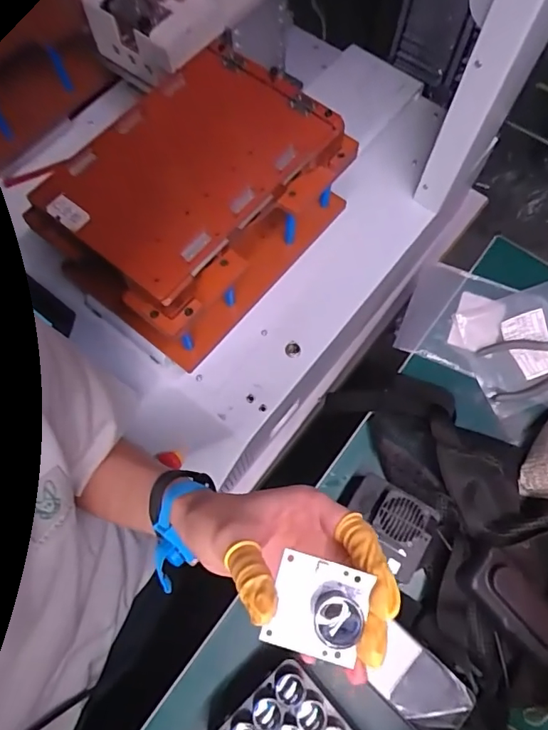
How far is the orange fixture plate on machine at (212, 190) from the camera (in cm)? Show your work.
Edge pixels: (291, 81), (89, 296)
True size ≈ 29.9 cm
Apparent size = sqrt((291 - 89)^2 + (296 - 81)^2) = 295 px
Focal length ≈ 490 px
Distance from the camera = focal length * true size / apparent size = 490 * 29.9 / 295 = 49.7 cm
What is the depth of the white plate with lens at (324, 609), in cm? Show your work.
Edge pixels: (275, 586), (368, 613)
True size ≈ 4.6 cm
Apparent size = sqrt((368 - 275)^2 + (613 - 586)^2) = 97 px
Distance from the camera = focal length * true size / apparent size = 490 * 4.6 / 97 = 23.2 cm
